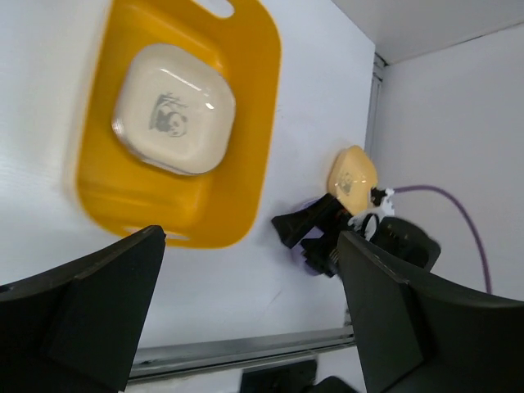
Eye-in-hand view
Operator: Should the hand be moved left or right to match up with the bin located at (246, 148)?
Robot: left
Operator: Should the hand be moved left or right to match up with the cream plate located at (173, 109)?
Robot: left
Operator: How far is the bin located at (246, 148) beyond where the jaws currently end, along the gripper axis, in cm? A rough figure will do.
Robot: 25
Operator: Is the cream plate located at (173, 109) beyond where the jaws end up after a 70 centimetres advance along their pointing direction?
Robot: nope
